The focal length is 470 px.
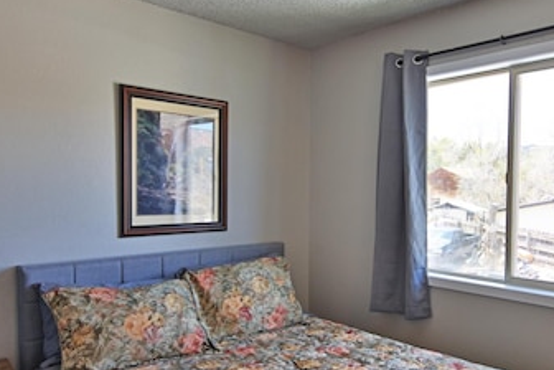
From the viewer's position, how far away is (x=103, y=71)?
2681 millimetres

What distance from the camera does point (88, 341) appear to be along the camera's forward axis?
2130 mm

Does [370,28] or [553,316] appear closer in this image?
[553,316]

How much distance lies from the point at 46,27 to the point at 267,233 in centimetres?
178

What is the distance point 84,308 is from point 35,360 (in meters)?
0.44

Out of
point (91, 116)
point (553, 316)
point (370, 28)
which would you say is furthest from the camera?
point (370, 28)

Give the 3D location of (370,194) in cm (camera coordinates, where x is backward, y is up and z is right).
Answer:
(-314, -7, 64)

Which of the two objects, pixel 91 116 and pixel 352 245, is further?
pixel 352 245

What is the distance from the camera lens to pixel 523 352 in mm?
2309

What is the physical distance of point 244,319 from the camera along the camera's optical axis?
8.56 ft

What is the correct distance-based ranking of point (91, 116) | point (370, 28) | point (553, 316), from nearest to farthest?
point (553, 316) → point (91, 116) → point (370, 28)

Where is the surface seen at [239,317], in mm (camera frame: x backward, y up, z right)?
(-2602, -741, -196)

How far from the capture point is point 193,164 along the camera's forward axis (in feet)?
9.81

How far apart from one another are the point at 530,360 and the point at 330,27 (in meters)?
2.33

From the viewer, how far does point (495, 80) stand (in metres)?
2.59

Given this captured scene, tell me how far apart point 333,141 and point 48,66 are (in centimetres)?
181

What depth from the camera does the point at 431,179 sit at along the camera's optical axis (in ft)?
9.58

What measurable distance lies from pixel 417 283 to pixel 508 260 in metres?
0.53

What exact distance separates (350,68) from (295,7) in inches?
26.1

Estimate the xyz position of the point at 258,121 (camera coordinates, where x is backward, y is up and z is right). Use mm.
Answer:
(-3341, 435, -117)

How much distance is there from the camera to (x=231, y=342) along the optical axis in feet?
8.14

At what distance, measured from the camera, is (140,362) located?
86.2 inches
